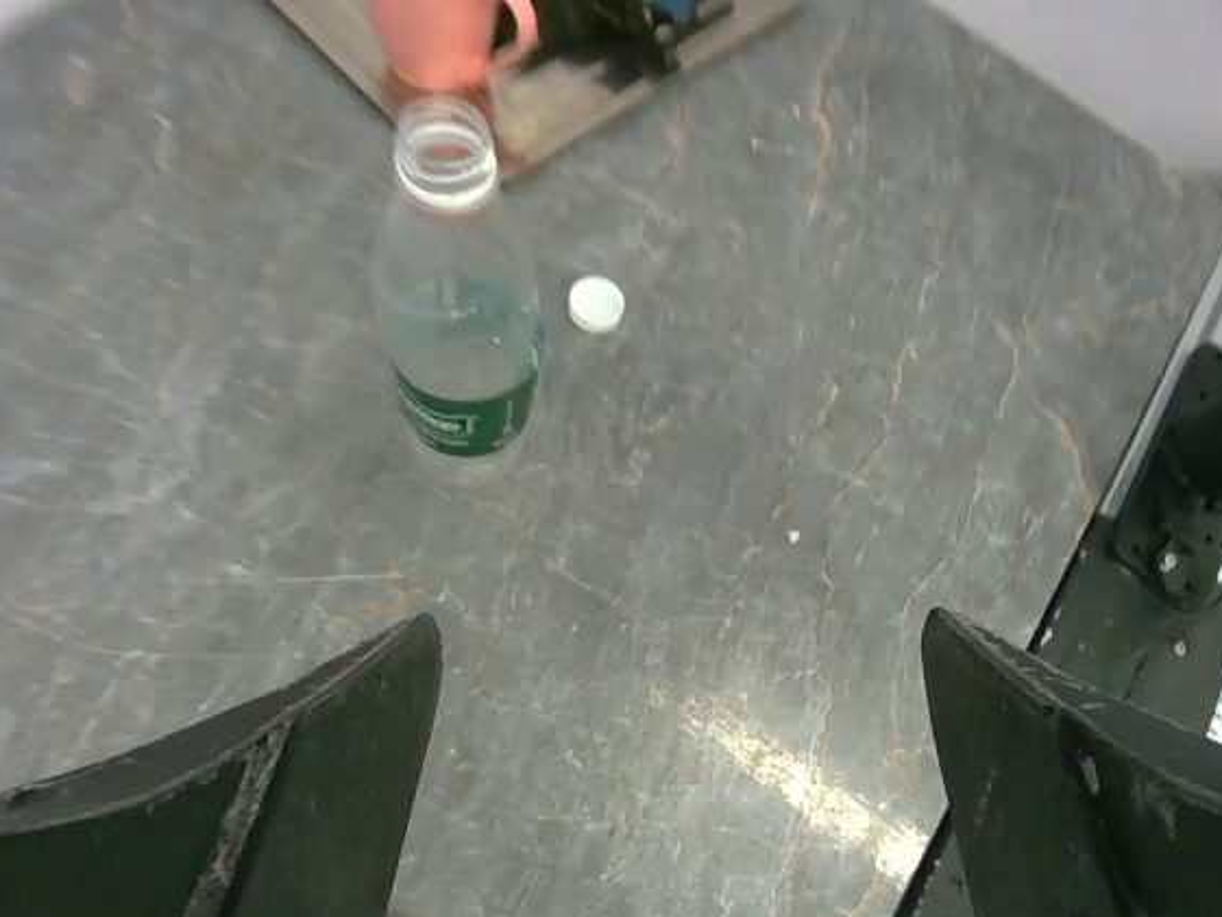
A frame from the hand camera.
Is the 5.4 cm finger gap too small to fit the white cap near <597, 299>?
Nope.

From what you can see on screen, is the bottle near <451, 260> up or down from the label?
up

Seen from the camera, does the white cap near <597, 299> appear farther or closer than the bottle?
farther

